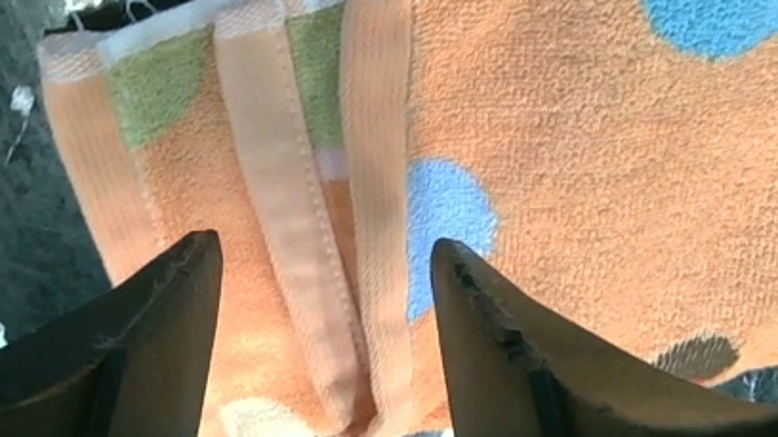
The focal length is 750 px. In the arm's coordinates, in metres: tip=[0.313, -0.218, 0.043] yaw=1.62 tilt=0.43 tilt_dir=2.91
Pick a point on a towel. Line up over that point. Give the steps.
Towel: at (668, 111)
Where the gripper would land: (316, 215)
Offset right in the picture ≈ 0.073 m
Offset up in the picture ≈ 0.025 m
Picture right, in the arm's axes = (cos(yaw), sin(yaw)) = (cos(1.62), sin(1.62)) = (-0.049, 0.999)
Picture up, in the arm's axes = (-sin(yaw), cos(yaw)) = (-0.999, -0.049)
Move = offset right × picture right + offset up × picture up = 0.073 × (-0.049, 0.999) + 0.025 × (-0.999, -0.049) = (-0.029, 0.072) m
Goal = tip + move = (0.313, -0.218) + (-0.029, 0.072) = (0.284, -0.146) m
Length of the move = √((-0.029)² + 0.072²) = 0.078 m
Lined up already (within 0.02 m)? 0.078 ≥ 0.02, so no
